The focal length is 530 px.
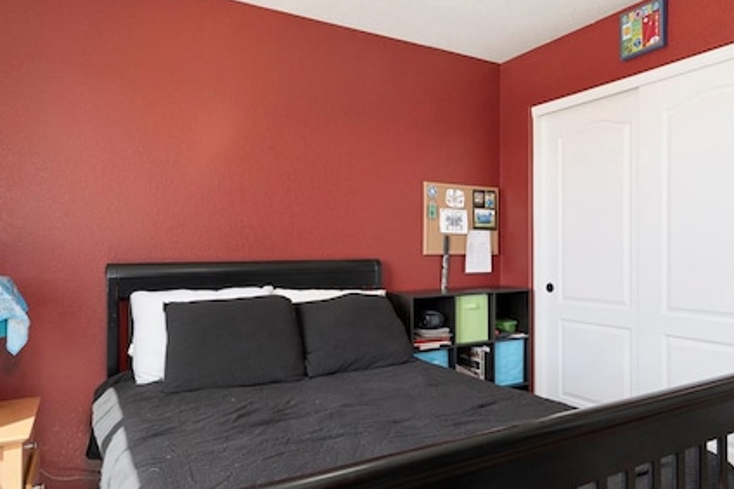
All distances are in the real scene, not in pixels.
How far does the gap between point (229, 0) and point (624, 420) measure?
2.72m

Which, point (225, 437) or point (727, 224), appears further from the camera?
point (727, 224)

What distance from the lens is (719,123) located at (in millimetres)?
2467

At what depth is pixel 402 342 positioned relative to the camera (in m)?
2.59

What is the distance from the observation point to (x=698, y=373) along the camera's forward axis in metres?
2.55

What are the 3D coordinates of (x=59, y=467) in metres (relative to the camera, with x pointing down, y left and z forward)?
(1.00, 1.38, 2.40)

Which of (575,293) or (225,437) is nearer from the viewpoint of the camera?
(225,437)

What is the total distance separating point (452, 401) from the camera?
6.17ft

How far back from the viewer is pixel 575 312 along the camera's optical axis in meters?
3.23

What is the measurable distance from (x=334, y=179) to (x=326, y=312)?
0.91 metres

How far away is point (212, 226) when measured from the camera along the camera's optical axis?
2743 millimetres

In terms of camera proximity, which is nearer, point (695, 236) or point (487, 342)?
point (695, 236)

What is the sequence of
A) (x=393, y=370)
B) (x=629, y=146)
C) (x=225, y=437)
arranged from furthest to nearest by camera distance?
(x=629, y=146)
(x=393, y=370)
(x=225, y=437)

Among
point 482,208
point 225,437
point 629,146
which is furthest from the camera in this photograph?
point 482,208

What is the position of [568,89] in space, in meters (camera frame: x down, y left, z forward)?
(-0.93, -1.23, 3.23)

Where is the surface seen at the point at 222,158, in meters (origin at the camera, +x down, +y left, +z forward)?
(-0.43, 0.74, 2.78)

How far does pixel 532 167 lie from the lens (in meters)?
3.48

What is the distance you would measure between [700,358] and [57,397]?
9.91ft

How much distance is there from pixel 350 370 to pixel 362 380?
0.18m

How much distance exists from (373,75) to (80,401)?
2325 mm

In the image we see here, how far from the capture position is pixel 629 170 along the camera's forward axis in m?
2.91

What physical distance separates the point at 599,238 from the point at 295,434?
2.24m

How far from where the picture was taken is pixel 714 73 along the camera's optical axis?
249 cm
